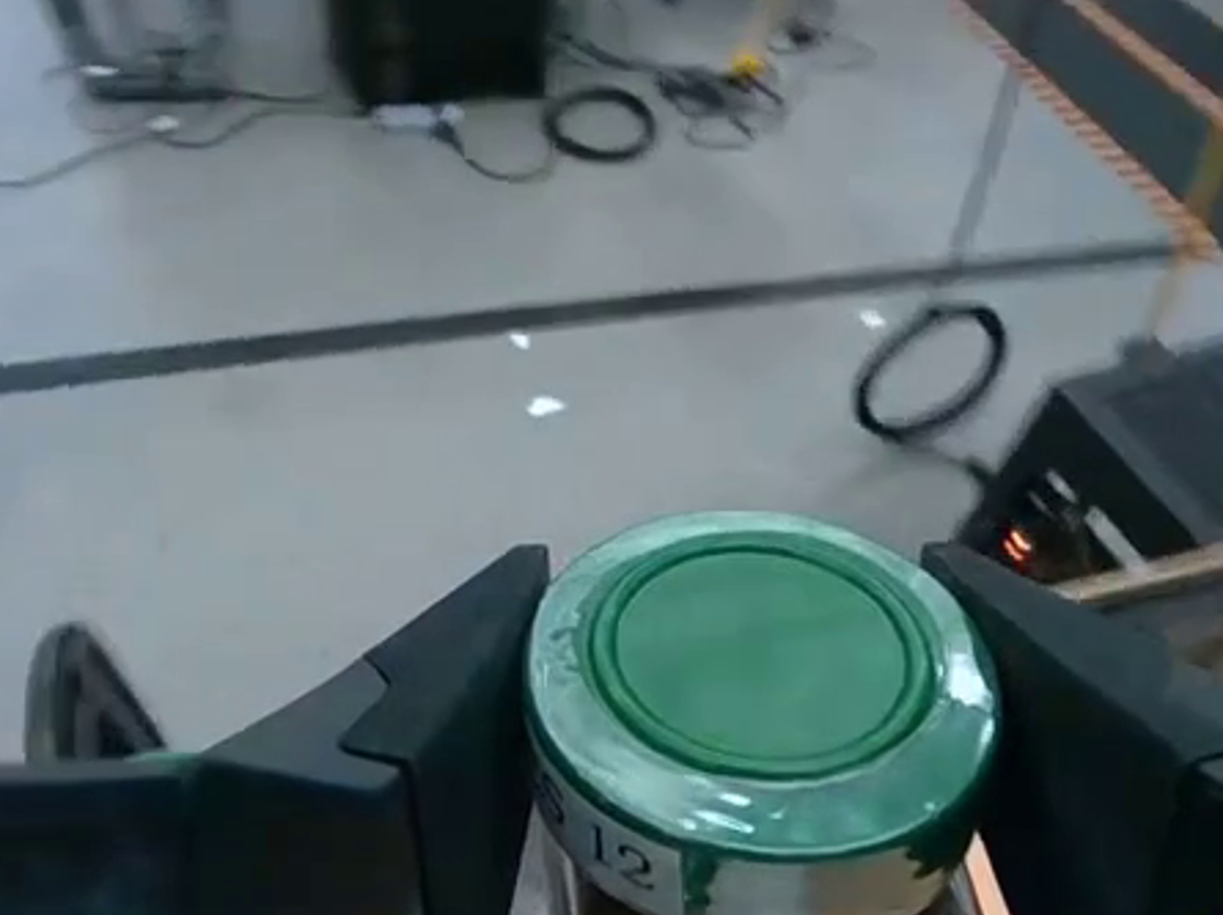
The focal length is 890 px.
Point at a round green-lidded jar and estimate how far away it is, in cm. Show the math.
Position in the image: (759, 677)
Opposite edges: (529, 721), (996, 721)
Apparent size = 996 − 529 = 467 px
Actual size ≈ 4.1 cm
Depth = focal length × actual size ÷ apparent size = 890 × 4.1 ÷ 467 = 7.8 cm
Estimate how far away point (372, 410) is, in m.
1.506
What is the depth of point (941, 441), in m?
1.589
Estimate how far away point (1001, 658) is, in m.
0.083
